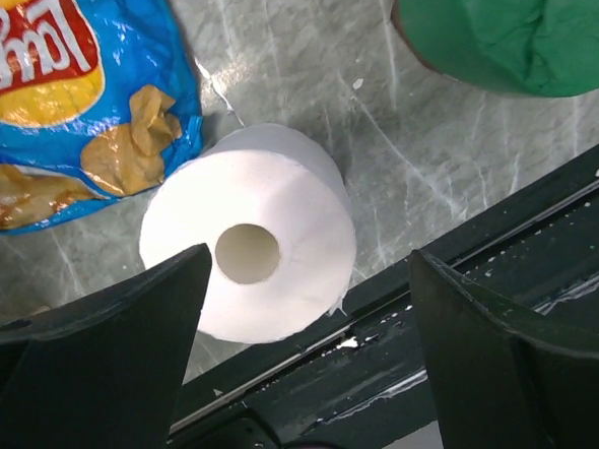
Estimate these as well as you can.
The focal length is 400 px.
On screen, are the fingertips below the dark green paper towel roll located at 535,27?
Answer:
yes
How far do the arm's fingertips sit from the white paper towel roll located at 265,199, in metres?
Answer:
around 0.058 m
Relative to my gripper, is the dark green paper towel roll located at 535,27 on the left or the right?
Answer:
right
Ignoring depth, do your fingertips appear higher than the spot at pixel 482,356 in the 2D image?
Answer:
yes
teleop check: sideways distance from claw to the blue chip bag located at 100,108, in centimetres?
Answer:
left: 14.3 cm
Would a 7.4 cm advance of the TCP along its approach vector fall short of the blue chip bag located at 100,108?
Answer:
yes
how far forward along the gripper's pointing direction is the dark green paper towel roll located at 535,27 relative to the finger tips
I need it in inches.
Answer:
around 3.3 in
